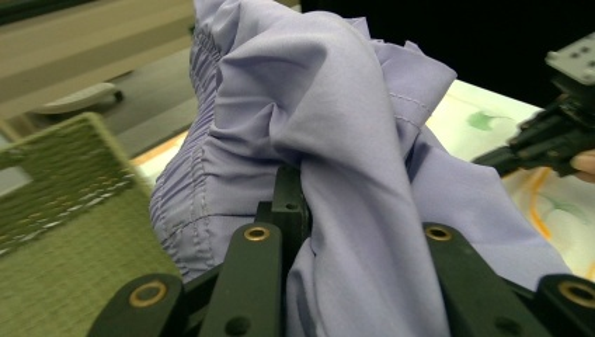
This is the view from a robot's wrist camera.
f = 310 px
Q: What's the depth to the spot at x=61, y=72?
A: 1.125 meters
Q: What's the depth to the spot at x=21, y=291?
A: 0.313 meters
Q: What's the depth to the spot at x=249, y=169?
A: 0.117 meters
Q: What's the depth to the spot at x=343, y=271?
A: 0.069 meters
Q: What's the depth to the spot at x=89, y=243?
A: 0.348 meters
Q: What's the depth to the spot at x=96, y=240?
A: 0.349 meters
